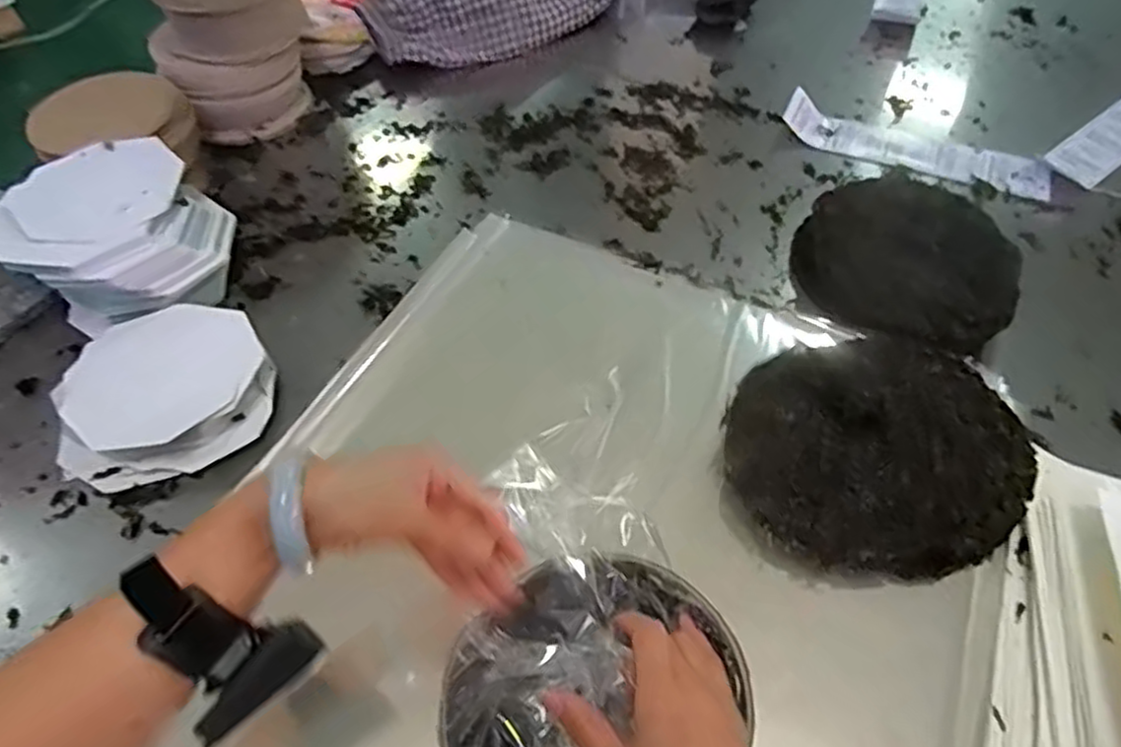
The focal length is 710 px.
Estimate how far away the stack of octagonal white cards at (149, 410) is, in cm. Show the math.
Edges: (50, 396), (275, 396)
True span ≈ 19.7 cm
Span in pixels = 275 − 50 = 225 px
Distance = focal length × true span / span in pixels = 710 × 19.7 / 225 = 62.2 cm
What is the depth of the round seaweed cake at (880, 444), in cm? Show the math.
Edges: (722, 462), (1038, 462)
True span ≈ 25.2 cm
Span in pixels = 1038 − 722 = 316 px
Distance = focal length × true span / span in pixels = 710 × 25.2 / 316 = 56.6 cm
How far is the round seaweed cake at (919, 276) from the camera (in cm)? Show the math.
Edges: (793, 234), (1020, 292)
True span ≈ 23.8 cm
Span in pixels = √((1020 − 793)² + (292 − 234)²) = 234 px
Distance = focal length × true span / span in pixels = 710 × 23.8 / 234 = 72.2 cm
